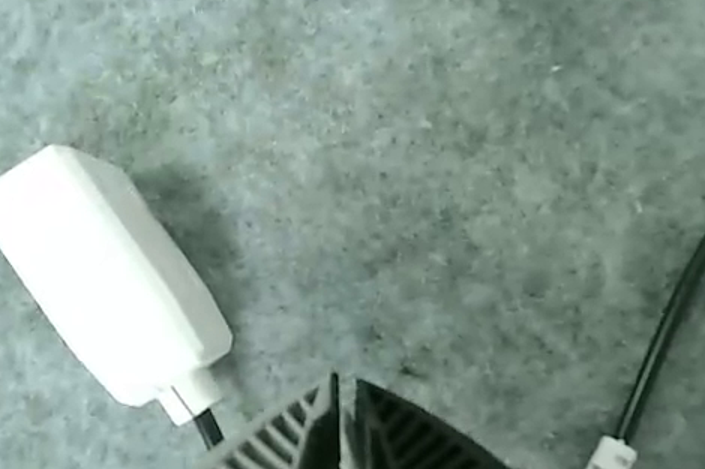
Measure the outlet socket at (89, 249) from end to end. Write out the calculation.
Actual span ≈ 5.7 cm
Edges: (26, 159), (203, 410)
Apparent span = sqrt((203 - 26)^2 + (410 - 159)^2) = 307 px
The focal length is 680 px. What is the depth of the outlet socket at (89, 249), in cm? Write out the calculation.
Distance from the camera = focal length * actual span / apparent span = 680 * 5.7 / 307 = 12.6 cm
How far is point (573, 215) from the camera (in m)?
0.142
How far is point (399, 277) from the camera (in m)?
0.146
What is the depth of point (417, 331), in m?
0.146
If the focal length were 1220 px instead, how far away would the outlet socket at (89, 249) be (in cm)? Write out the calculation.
Distance from the camera = focal length * actual span / apparent span = 1220 * 5.7 / 307 = 22.7 cm
